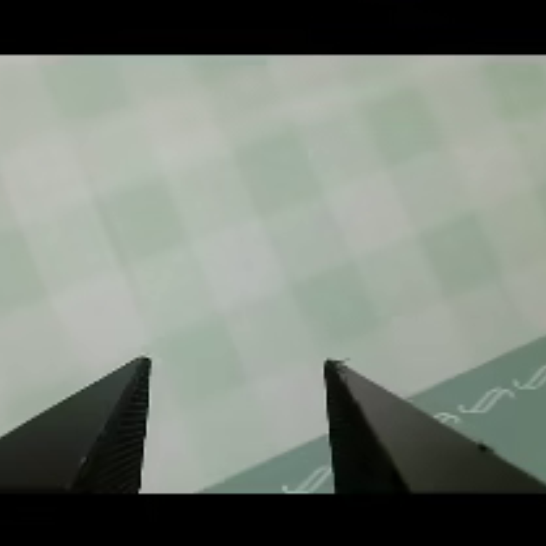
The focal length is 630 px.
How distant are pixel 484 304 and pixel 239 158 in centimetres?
15.9

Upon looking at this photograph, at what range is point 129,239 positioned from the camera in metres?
0.328

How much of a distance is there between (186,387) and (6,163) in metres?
0.150

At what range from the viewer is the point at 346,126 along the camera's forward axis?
359 millimetres

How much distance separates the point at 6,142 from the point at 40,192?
3.2 centimetres

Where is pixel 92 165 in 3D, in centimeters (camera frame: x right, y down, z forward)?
(-9.6, -5.7, 33.1)

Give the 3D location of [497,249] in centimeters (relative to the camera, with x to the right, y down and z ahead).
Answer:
(12.8, -1.3, 36.3)

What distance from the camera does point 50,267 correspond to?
319 mm

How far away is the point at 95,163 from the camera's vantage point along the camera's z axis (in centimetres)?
33.1

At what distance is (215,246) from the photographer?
1.101 ft

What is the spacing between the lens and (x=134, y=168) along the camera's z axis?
1.097 ft

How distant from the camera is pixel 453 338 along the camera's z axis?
0.350 m

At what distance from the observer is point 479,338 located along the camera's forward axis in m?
0.352

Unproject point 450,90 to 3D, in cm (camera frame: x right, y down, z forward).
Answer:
(10.4, -10.7, 37.3)

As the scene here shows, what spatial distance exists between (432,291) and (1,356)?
0.231 meters

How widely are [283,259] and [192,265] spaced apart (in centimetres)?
4.9

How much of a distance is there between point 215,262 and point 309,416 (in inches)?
3.76

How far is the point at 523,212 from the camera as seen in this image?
0.370m
